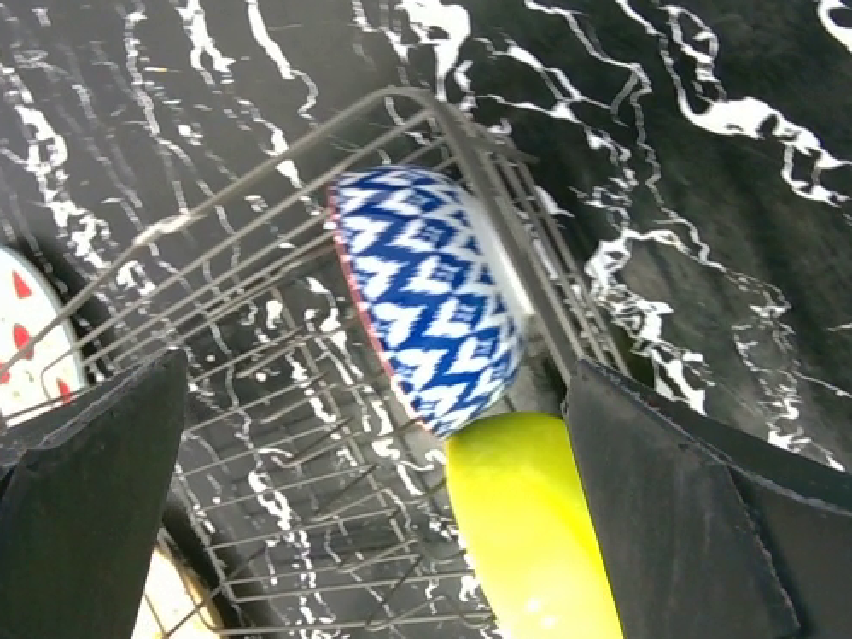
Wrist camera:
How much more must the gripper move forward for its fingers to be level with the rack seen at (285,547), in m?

0.09m

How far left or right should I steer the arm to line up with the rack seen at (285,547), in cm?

left by 7cm

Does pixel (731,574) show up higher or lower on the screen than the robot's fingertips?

lower

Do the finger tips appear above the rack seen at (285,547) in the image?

yes

